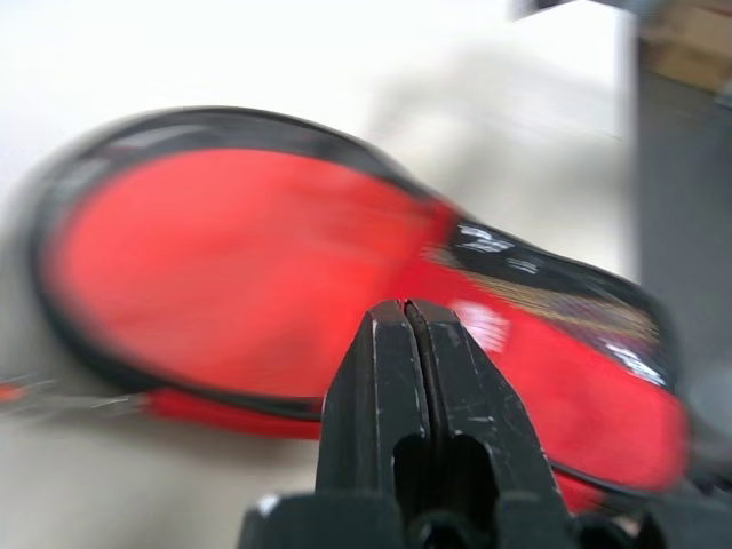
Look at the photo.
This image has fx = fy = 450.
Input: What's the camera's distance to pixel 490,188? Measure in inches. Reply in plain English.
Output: In camera coordinates, pixel 490,188 has a depth of 11.1 inches.
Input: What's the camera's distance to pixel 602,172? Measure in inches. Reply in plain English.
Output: In camera coordinates, pixel 602,172 has a depth of 12.3 inches.
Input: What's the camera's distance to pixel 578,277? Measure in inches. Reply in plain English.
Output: In camera coordinates, pixel 578,277 has a depth of 7.5 inches.
